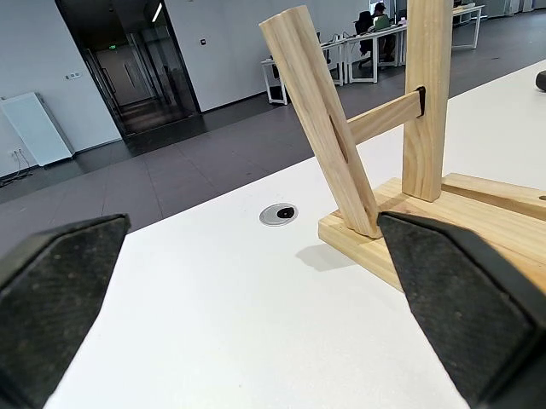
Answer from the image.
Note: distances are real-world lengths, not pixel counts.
A straight line from pixel [82, 298] to pixel [521, 279] would be 10.2 cm long.
The range from the camera to pixel [136, 325] is 29.2 cm.
Pixel [451, 315] sits 6.2 cm from the camera.
Pixel [475, 215] has a depth from the camera of 27.4 cm.
Of pixel [82, 298] and pixel [521, 279], the one with the larger depth is pixel [82, 298].
The direct distance between pixel [283, 29] and pixel [136, 325] works out to 32.3 cm.
